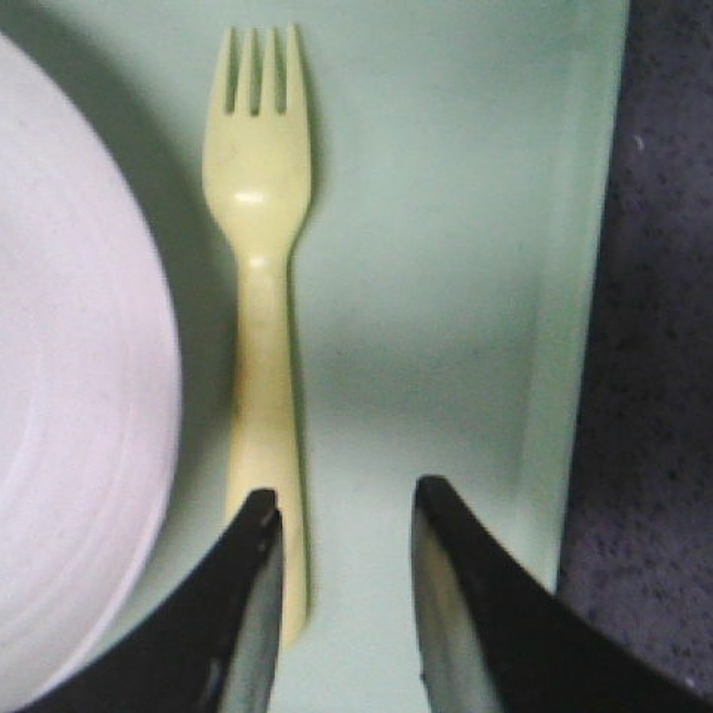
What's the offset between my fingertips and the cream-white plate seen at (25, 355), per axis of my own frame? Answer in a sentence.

The cream-white plate seen at (25, 355) is 83 millimeters to the left, 2 millimeters up and 72 millimeters forward.

